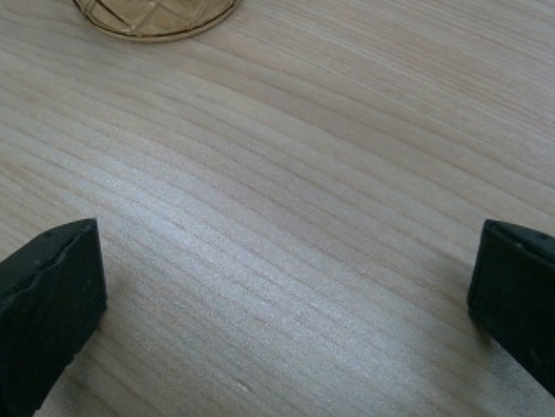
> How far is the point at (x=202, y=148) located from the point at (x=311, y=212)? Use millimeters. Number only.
39
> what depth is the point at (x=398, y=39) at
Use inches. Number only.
5.6
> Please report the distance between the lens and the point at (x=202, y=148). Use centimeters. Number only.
11.5
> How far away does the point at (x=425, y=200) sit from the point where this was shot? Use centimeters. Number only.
11.1
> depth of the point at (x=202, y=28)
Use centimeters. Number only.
13.8
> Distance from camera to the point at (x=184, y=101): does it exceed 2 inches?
Yes
